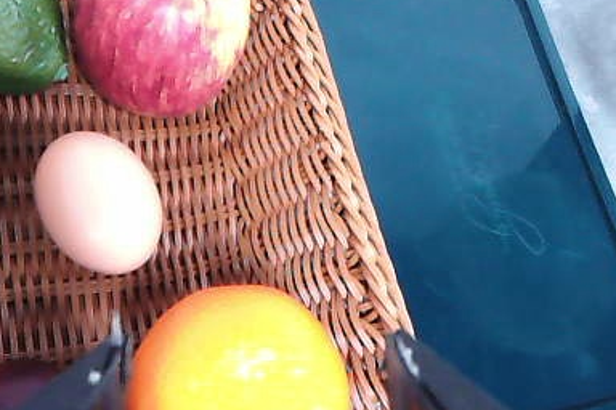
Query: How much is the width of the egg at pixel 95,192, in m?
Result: 0.043 metres or so.
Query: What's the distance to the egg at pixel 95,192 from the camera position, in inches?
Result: Depth: 10.4 inches.
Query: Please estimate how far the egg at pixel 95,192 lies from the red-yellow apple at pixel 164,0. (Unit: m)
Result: I get 0.075 metres.
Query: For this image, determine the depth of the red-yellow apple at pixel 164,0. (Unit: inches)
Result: Depth: 10.6 inches.
